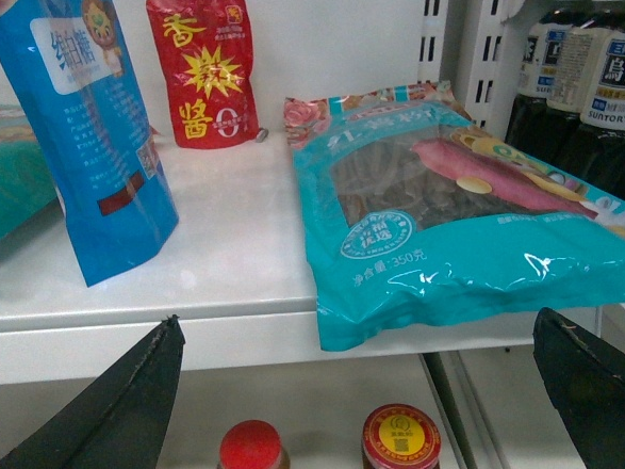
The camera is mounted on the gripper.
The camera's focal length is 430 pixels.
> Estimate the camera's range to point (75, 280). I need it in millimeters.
257 mm
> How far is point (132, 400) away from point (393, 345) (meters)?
0.17 m
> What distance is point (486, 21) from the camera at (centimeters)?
49 cm
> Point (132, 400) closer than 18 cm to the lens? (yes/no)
yes
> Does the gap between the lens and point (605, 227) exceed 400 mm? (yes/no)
no
